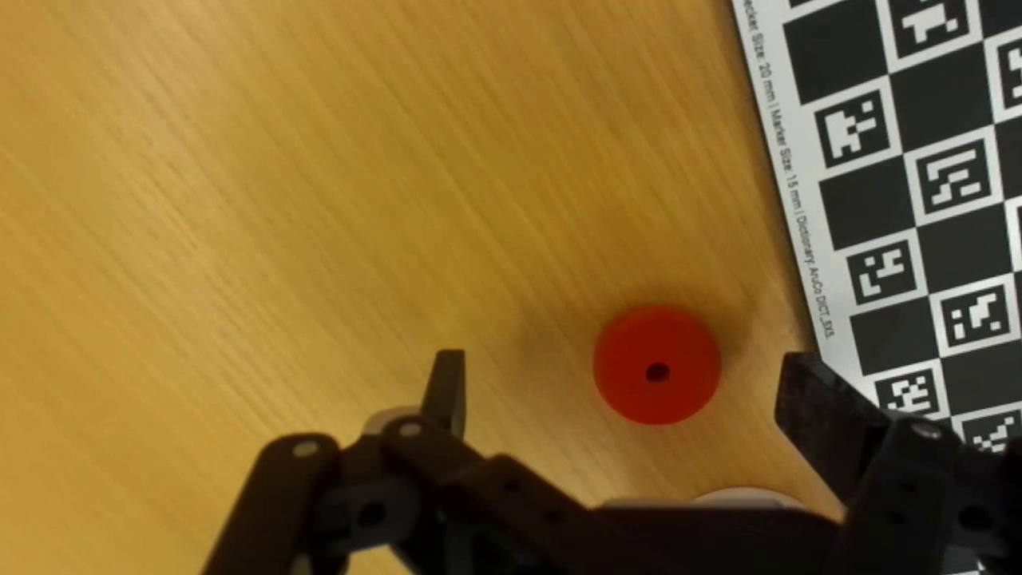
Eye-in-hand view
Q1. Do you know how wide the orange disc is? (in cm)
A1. 3.7 cm

